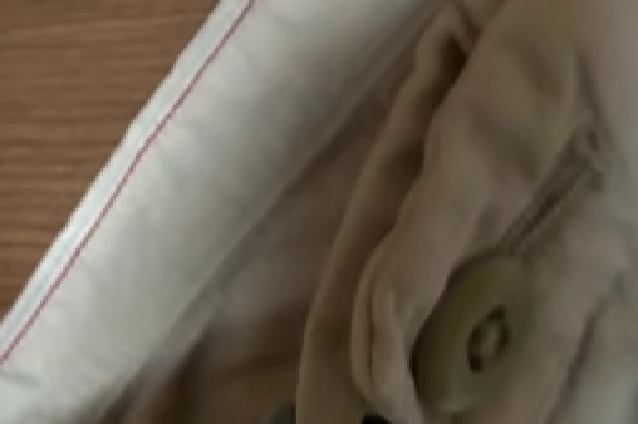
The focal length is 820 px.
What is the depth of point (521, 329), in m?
0.180
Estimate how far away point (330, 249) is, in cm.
19.0
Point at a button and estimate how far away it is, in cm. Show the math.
Location: (473, 332)
Endpoints: (437, 412), (507, 258)
Apparent size = sqrt((507 - 437)^2 + (412 - 258)^2) = 169 px
Real size ≈ 3.8 cm
Distance = focal length * real size / apparent size = 820 * 3.8 / 169 = 18.4 cm
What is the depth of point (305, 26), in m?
0.184
